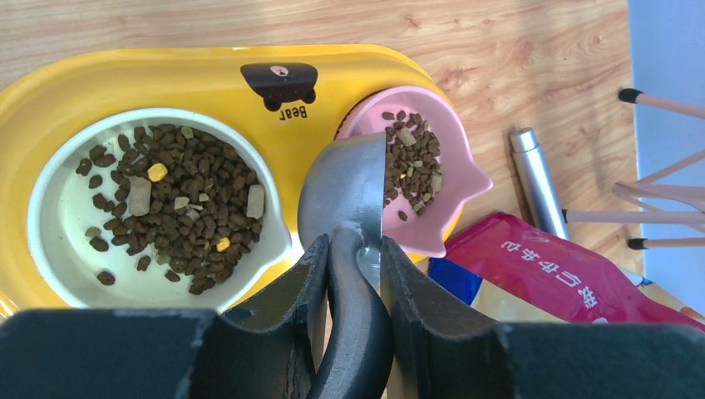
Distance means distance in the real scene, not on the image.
### Measure the straight-line distance from the spot at (636, 298) to the spot at (182, 149).
~0.365 m.

### Measure the straight-line distance from the spot at (398, 358) to the spot at (386, 46).
~0.294 m.

### Measure the straight-line distance from the spot at (297, 336) to the spot at (175, 323).
~0.038 m.

